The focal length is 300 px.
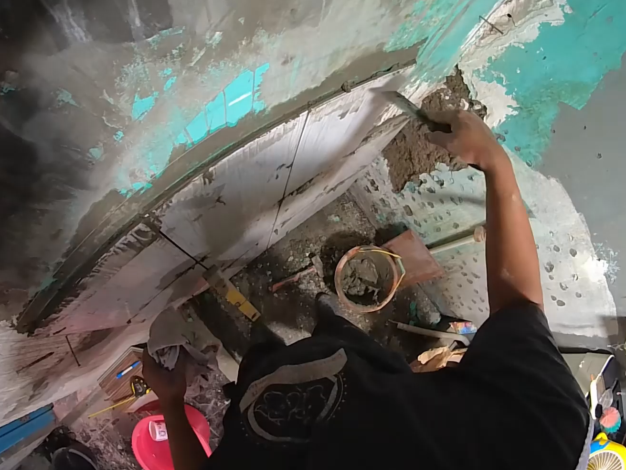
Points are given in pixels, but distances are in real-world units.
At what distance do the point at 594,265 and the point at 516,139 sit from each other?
438mm

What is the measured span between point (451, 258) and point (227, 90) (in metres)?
1.143

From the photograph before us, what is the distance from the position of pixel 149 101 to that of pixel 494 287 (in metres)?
0.453

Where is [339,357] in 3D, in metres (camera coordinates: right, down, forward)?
(0.030, 0.146, 0.331)

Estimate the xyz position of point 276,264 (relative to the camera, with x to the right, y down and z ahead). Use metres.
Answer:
(-0.173, 0.138, 1.390)

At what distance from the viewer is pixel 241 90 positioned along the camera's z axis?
261 millimetres

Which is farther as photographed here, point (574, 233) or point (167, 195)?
point (574, 233)

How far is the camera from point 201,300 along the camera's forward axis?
4.023 ft

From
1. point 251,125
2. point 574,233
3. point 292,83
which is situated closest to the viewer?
point 292,83

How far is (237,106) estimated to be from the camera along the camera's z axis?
0.281m

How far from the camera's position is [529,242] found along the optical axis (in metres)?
0.316

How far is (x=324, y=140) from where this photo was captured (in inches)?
20.95

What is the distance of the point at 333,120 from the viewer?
0.473 m

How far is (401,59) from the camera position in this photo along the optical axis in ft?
1.384

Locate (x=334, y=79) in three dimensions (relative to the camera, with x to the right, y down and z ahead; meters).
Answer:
(0.024, -0.212, 0.362)

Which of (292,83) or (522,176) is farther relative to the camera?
(522,176)

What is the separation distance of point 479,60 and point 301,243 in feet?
3.644

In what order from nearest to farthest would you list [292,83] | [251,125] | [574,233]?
[292,83]
[251,125]
[574,233]

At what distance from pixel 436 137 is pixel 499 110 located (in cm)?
38.8

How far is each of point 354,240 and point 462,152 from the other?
3.809 ft

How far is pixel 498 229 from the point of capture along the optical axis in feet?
1.097

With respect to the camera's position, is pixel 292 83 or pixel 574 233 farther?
pixel 574 233

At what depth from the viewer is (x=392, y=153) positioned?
1.064 metres
